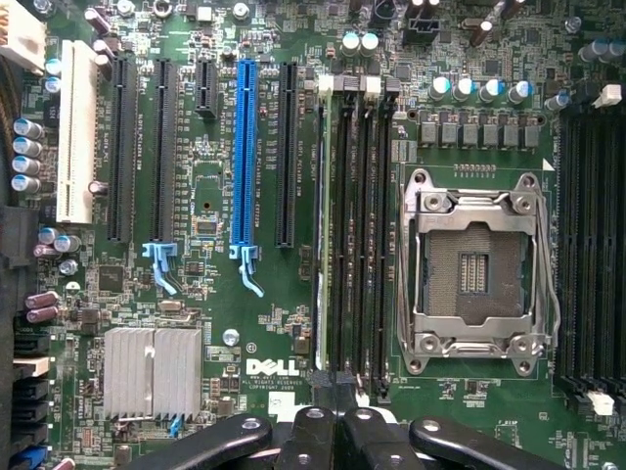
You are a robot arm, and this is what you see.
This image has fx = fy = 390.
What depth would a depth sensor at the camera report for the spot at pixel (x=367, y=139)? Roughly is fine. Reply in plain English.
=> Close to 19 centimeters.
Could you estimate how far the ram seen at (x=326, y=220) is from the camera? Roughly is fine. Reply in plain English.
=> Roughly 19 centimeters.
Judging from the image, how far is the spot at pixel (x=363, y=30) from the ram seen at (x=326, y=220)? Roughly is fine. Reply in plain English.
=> Close to 10 centimeters.
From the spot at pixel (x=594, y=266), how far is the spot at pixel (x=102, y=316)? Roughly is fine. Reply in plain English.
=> roughly 25 centimeters
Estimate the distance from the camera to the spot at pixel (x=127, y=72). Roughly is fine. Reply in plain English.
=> Roughly 18 centimeters.
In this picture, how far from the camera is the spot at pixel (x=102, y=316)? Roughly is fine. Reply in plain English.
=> The depth is 19 centimeters.
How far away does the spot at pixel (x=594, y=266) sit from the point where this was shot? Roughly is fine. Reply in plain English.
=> About 19 centimeters.
